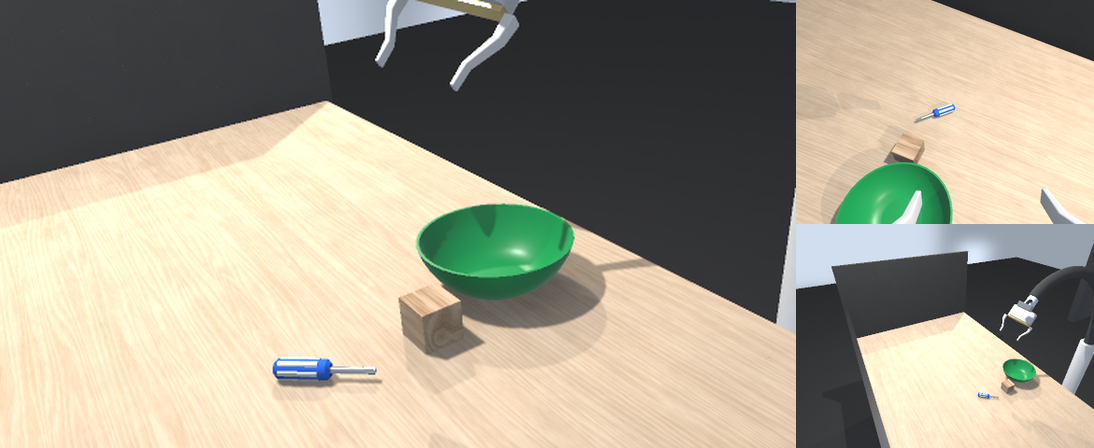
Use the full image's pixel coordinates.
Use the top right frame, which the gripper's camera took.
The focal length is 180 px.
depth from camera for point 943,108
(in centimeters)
Around 39.9 cm
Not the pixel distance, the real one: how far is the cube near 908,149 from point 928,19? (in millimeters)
Around 474 mm
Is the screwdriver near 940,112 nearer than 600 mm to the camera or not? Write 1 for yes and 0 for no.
1
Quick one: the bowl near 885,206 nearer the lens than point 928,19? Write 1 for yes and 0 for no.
1
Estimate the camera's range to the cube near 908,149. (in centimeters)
Around 31.5 cm
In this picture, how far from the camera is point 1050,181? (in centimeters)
Around 33.2 cm
